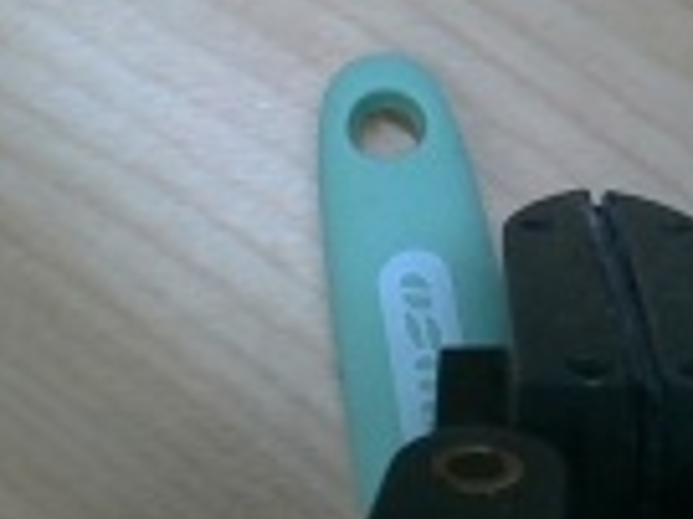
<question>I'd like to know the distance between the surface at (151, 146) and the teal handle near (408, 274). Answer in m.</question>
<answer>0.03</answer>
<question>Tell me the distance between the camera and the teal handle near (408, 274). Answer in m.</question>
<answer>0.11</answer>
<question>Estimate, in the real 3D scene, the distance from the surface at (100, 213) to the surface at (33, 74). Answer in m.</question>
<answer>0.02</answer>
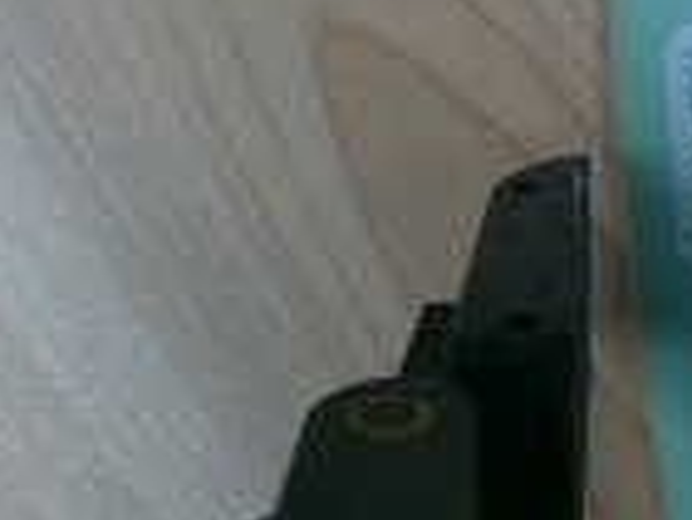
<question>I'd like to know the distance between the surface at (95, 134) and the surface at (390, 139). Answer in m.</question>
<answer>0.03</answer>
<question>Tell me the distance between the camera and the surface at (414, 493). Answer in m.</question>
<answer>0.06</answer>
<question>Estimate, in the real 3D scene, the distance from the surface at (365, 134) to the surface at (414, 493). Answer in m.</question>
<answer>0.06</answer>
